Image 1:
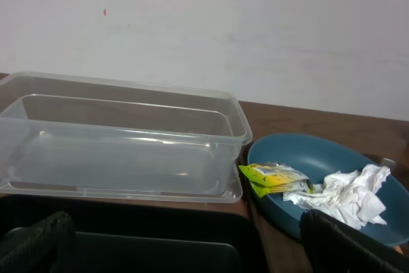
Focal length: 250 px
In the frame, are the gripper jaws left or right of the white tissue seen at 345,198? left
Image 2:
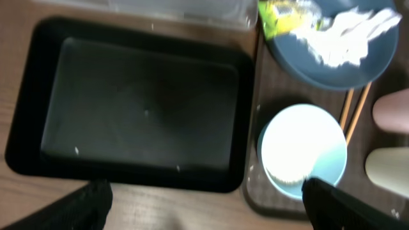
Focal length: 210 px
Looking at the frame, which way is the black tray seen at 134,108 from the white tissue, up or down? down
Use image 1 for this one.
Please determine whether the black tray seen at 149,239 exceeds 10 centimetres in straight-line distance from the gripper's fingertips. yes
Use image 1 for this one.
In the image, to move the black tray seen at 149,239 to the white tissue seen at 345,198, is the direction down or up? up
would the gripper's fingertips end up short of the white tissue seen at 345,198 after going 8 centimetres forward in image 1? yes
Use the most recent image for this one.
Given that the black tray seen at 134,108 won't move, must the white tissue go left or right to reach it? left
